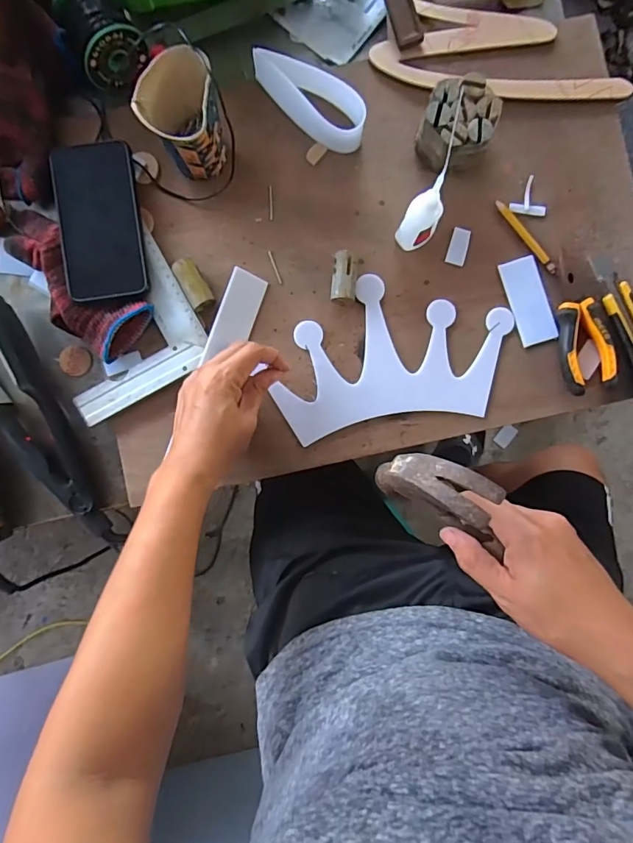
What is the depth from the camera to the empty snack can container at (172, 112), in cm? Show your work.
Edges: (169, 47), (202, 180)
True span across the view ~ 13.4 cm
Span in pixels = sqrt((202 - 169)**2 + (180 - 47)**2) = 137 px
Focal length ~ 470 px
Depth = focal length * true span / span in pixels = 470 * 13.4 / 137 = 46.0 cm
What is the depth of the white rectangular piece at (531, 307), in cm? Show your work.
Edges: (515, 259), (541, 343)
True span across the view ~ 9.4 cm
Span in pixels = sqrt((541 - 515)**2 + (343 - 259)**2) = 88 px
Depth = focal length * true span / span in pixels = 470 * 9.4 / 88 = 50.2 cm
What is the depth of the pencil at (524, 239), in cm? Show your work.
Edges: (495, 201), (556, 273)
True span across the view ~ 10.0 cm
Span in pixels = sqrt((556 - 495)**2 + (273 - 201)**2) = 94 px
Depth = focal length * true span / span in pixels = 470 * 10.0 / 94 = 50.0 cm
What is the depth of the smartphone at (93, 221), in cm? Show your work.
Edges: (89, 143), (111, 300)
True span across the view ~ 16.2 cm
Span in pixels = sqrt((111 - 89)**2 + (300 - 143)**2) = 159 px
Depth = focal length * true span / span in pixels = 470 * 16.2 / 159 = 47.9 cm
